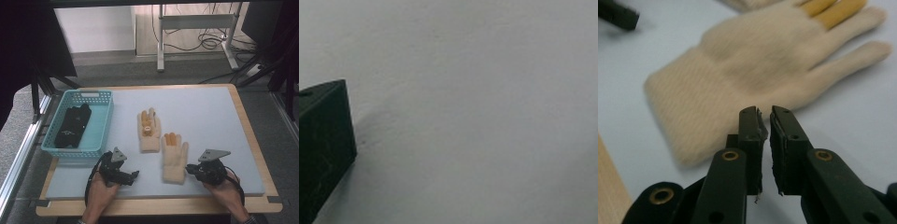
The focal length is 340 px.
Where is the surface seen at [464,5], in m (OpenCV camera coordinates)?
(0.006, -0.038, 0.121)

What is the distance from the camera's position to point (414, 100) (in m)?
0.11

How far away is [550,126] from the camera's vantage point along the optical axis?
0.330ft

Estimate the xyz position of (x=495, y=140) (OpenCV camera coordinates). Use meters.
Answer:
(0.014, 0.009, 0.101)

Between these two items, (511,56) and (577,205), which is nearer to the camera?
(577,205)

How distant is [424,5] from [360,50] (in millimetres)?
28

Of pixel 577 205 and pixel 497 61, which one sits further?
pixel 497 61

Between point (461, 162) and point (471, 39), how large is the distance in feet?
0.14

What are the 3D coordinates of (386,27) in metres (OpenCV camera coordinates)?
(-0.021, -0.029, 0.120)

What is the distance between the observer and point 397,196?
9.7 centimetres

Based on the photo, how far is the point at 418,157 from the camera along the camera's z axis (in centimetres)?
10.1

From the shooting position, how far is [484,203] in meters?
0.09

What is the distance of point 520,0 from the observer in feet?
0.39

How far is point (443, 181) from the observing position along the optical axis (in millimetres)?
98

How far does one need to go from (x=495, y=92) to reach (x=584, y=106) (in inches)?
1.12

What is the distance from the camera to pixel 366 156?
103 millimetres

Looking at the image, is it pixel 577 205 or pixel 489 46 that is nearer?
pixel 577 205

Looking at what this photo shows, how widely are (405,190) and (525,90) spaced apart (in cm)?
4.7

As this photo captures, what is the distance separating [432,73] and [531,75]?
0.03m

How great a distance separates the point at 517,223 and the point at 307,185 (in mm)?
53

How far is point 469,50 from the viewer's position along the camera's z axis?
0.372 ft
